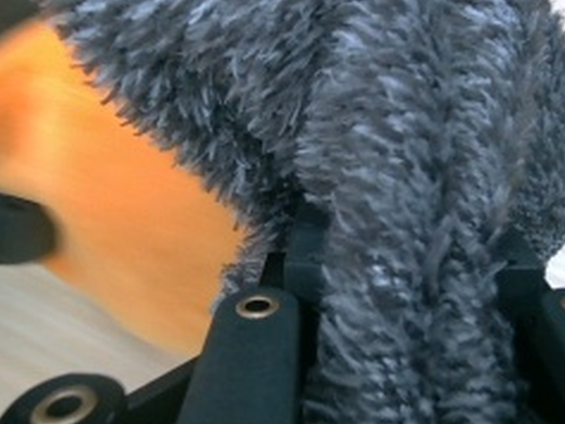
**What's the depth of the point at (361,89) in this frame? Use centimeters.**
I'd say 7.1 cm.

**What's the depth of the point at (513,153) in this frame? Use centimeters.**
I'd say 7.4 cm.

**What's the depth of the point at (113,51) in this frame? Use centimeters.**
I'd say 8.0 cm.

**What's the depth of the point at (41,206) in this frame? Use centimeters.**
I'd say 15.4 cm.

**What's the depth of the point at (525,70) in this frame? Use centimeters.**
I'd say 7.3 cm.

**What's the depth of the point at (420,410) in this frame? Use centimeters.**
I'd say 6.6 cm.

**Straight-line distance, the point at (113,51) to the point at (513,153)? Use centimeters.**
That's roughly 6.2 cm.

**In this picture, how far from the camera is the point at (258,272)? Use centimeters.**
I'd say 9.2 cm.

